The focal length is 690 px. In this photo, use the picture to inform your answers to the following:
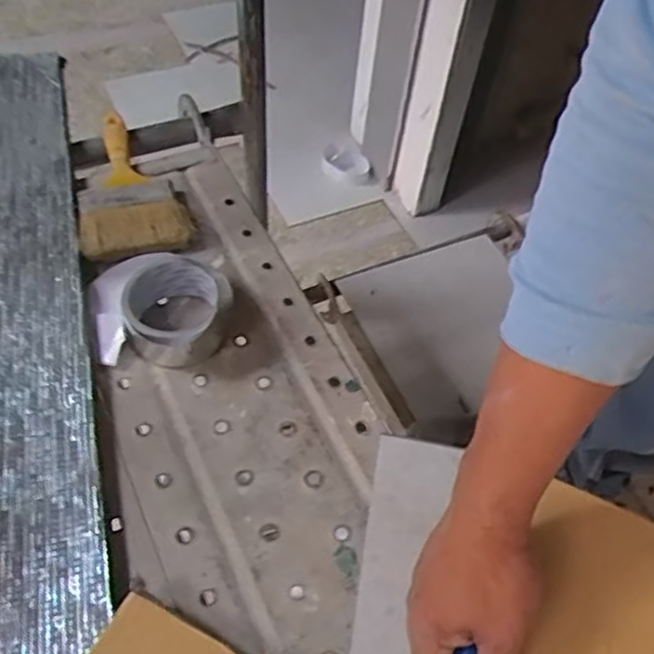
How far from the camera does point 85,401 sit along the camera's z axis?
55.0cm

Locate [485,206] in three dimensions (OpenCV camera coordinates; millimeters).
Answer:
(442, -336, 1914)

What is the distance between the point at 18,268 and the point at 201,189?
198mm

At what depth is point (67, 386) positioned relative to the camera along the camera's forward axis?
0.555m

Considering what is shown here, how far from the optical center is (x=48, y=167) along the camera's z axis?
681 mm

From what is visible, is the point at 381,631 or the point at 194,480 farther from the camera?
the point at 194,480

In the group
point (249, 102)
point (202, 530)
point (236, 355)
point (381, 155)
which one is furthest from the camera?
point (381, 155)

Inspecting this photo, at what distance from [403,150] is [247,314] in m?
1.298

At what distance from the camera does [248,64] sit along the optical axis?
2.444ft

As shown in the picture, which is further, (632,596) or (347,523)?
(347,523)

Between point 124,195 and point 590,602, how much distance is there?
534 mm

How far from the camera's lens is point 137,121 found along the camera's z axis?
2.015 m

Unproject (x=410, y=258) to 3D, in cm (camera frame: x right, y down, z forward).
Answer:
(14.1, -11.6, 116.1)

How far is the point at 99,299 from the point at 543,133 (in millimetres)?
1824

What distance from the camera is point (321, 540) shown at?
20.37 inches

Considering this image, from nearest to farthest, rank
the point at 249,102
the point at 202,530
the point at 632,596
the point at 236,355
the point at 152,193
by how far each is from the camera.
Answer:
the point at 632,596
the point at 202,530
the point at 236,355
the point at 152,193
the point at 249,102

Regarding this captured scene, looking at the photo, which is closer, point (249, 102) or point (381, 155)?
point (249, 102)

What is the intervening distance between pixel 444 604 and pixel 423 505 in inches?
5.06

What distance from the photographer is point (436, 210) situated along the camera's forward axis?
74.81 inches

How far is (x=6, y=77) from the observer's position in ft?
2.429

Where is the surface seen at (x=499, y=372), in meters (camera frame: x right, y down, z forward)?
(0.097, 0.025, 0.387)

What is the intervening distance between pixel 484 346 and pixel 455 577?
0.680 metres

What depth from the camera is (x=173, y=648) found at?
16.99 inches
